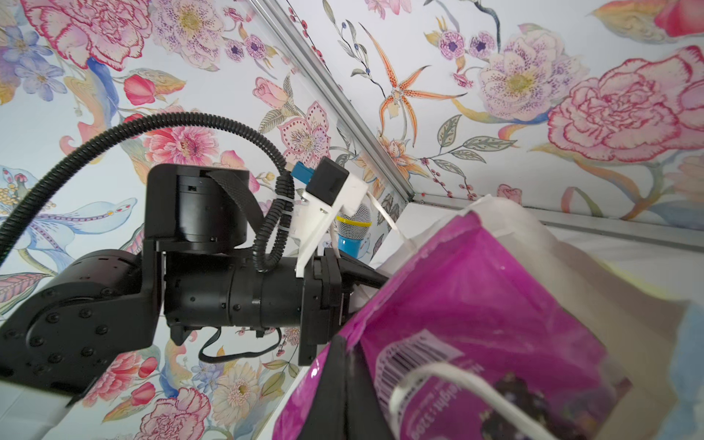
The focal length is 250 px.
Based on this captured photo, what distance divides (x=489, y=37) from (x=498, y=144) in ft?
0.558

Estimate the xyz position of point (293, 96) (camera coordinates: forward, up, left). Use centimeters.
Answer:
(54.8, 23.4, 10.9)

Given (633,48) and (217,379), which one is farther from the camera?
(217,379)

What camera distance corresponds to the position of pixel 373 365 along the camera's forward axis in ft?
0.363

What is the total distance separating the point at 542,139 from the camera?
36.6cm

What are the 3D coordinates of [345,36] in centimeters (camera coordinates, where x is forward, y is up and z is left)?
(44.4, 29.1, -0.5)

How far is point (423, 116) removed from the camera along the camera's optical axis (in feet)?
1.571

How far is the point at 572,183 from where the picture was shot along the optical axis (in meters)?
0.384

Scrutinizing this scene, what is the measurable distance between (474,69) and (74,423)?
867 mm

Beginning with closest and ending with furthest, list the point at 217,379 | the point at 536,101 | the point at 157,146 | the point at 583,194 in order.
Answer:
the point at 536,101 < the point at 583,194 < the point at 157,146 < the point at 217,379

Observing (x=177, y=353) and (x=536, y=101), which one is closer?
(x=536, y=101)

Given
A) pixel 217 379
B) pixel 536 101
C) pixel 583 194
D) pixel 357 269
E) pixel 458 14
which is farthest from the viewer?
pixel 217 379

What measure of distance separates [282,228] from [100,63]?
44.6 cm

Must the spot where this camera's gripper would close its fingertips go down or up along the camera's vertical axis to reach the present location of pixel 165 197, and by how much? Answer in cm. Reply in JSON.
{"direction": "up", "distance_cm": 5.8}

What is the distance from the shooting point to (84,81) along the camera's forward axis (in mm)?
385

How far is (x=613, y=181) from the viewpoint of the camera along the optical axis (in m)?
0.343

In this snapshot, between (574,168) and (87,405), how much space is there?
2.952 feet

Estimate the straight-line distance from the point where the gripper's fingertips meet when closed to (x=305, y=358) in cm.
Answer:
10.6

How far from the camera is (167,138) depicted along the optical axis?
0.446 metres

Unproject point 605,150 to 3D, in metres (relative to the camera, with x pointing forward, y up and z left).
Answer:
(0.323, 0.071, -0.346)

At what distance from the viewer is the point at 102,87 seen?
1.297ft

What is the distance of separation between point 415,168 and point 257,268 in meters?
0.524

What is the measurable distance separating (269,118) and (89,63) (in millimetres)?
282

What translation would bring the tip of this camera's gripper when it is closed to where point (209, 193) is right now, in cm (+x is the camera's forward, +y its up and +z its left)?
(8.7, 6.1, 9.7)

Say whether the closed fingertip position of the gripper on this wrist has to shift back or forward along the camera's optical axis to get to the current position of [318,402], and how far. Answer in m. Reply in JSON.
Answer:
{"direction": "back", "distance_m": 0.031}

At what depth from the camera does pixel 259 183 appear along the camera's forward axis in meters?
0.538

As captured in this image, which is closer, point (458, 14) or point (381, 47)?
point (458, 14)
